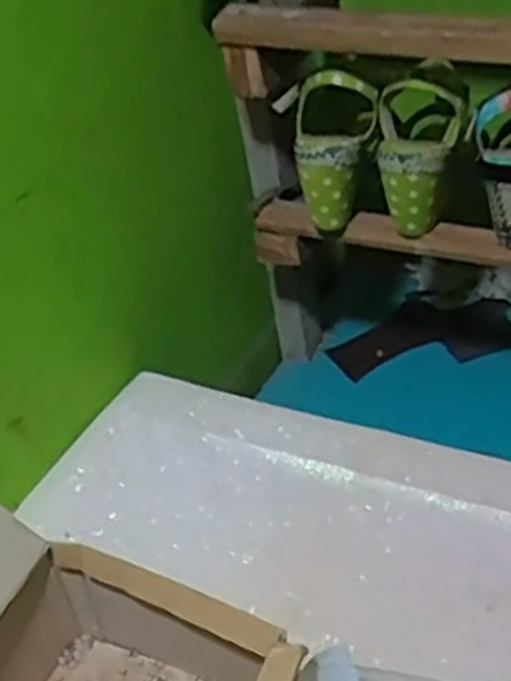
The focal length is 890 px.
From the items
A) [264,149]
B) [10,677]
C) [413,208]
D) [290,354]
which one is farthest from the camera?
[290,354]

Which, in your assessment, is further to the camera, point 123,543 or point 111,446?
point 111,446

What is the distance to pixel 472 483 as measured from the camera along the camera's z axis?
72.8cm

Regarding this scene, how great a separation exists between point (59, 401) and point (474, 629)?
0.415 metres

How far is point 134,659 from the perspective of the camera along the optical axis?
25.79 inches

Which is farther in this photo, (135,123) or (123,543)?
(135,123)

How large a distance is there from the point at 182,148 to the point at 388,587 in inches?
20.34

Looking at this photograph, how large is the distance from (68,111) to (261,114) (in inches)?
8.36

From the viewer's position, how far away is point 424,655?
2.065ft

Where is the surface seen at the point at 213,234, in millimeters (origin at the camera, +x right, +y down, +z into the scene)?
(-46, -119, 1031)

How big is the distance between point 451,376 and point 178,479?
1.383ft

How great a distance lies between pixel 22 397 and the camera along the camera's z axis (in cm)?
78.1

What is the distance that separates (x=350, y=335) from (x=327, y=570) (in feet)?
1.726

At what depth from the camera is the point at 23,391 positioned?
782mm

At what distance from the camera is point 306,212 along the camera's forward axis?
92.1 centimetres

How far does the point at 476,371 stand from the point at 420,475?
0.354m

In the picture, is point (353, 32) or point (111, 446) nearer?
point (353, 32)

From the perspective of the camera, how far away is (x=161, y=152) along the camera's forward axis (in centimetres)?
94.6

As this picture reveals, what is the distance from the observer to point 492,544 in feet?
2.237

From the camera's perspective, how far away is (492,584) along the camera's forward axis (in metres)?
0.650

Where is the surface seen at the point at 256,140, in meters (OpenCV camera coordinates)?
(0.003, -0.212, 0.971)

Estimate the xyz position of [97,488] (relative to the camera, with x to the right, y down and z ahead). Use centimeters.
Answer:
(-14.1, 13.5, 81.2)

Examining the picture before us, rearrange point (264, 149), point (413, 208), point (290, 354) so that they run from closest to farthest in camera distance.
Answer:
point (413, 208) → point (264, 149) → point (290, 354)
